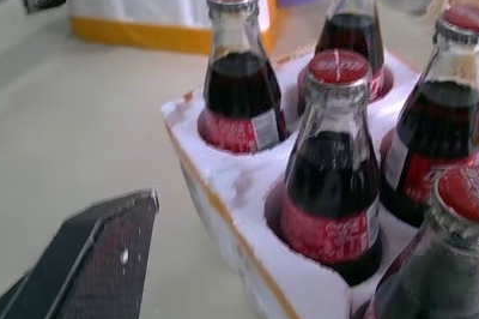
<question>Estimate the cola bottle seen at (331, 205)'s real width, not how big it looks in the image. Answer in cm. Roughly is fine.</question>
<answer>4 centimeters</answer>
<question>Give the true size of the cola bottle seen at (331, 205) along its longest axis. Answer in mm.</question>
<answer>99 millimeters</answer>
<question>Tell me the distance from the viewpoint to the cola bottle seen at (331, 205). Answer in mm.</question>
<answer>210 millimeters</answer>
